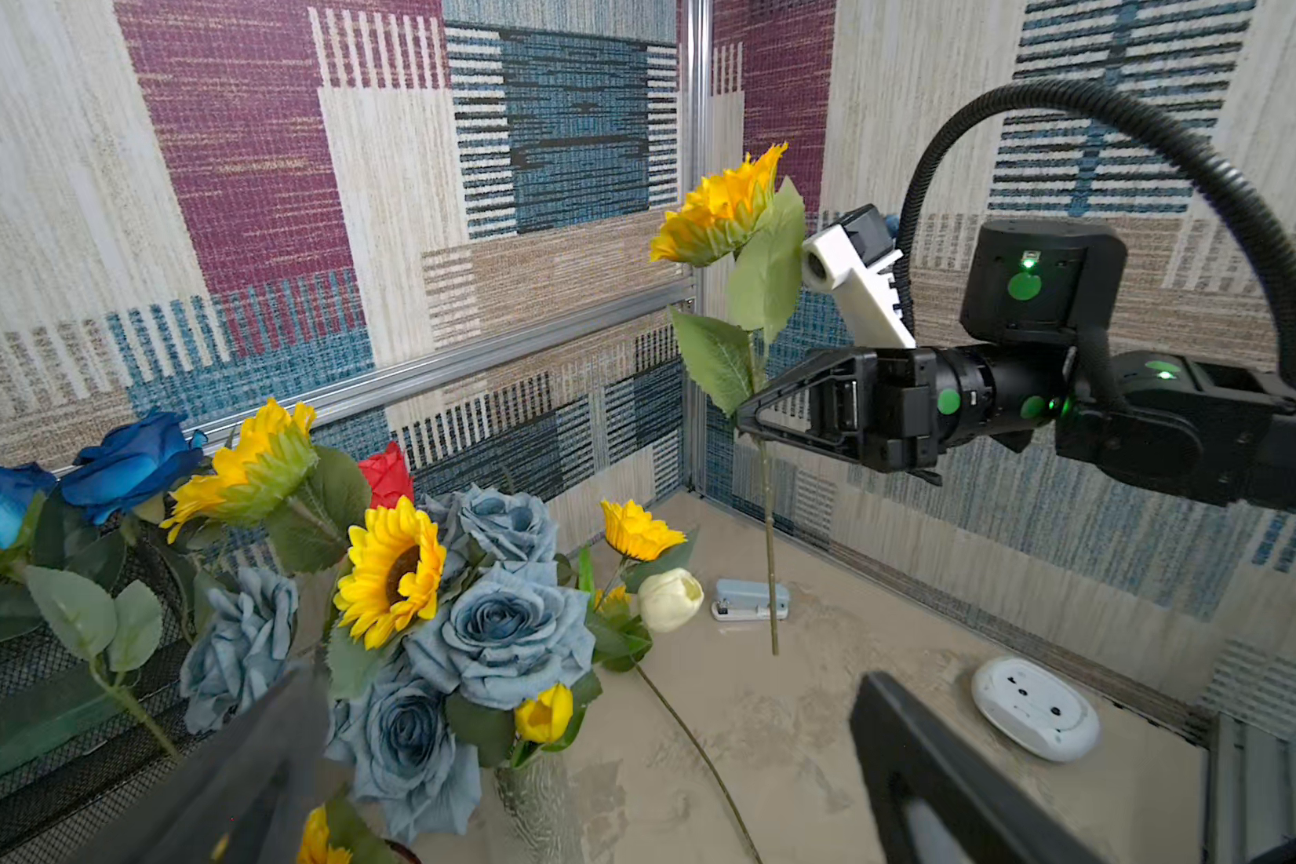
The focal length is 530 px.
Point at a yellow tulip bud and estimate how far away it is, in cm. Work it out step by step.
Pixel: (543, 718)
Endpoints: (517, 732), (572, 704)
Size in the image = sqrt((572 - 517)^2 + (732 - 704)^2) = 62 px
Actual size ≈ 3.1 cm
Distance from the camera = focal length * actual size / size in the image = 530 * 3.1 / 62 = 26.5 cm
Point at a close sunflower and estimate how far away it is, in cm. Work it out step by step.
Pixel: (710, 227)
Endpoints: (701, 183), (750, 235)
Size in the image = sqrt((750 - 701)^2 + (235 - 183)^2) = 71 px
Actual size ≈ 4.0 cm
Distance from the camera = focal length * actual size / size in the image = 530 * 4.0 / 71 = 29.9 cm
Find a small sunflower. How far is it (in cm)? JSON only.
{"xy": [396, 555], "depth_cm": 31.0}
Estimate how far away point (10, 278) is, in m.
0.395
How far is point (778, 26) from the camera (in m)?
0.709
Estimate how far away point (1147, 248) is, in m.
0.518
